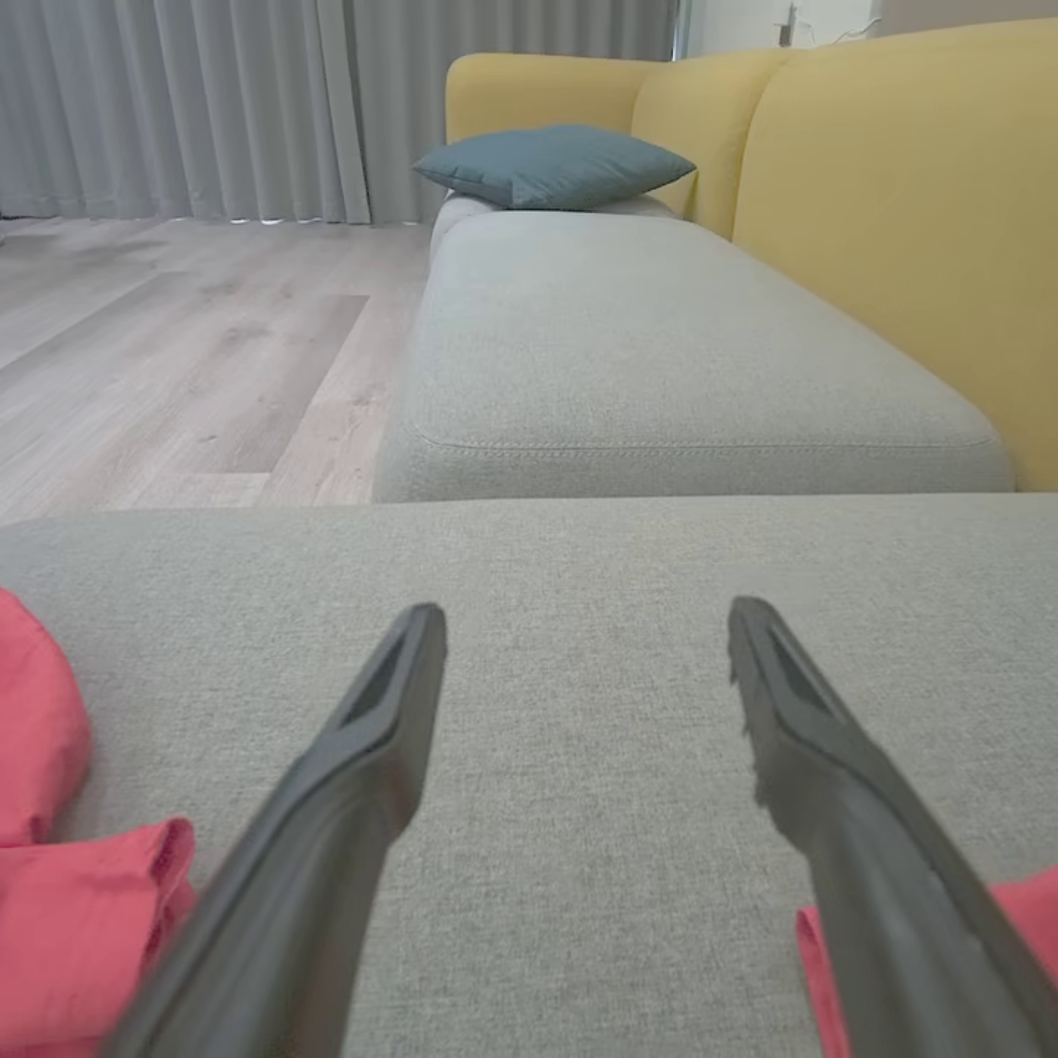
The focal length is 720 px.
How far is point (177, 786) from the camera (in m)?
0.23
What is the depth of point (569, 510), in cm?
41.1
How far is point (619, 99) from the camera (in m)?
2.45
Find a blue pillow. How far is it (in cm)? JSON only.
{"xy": [553, 160], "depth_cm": 152.2}
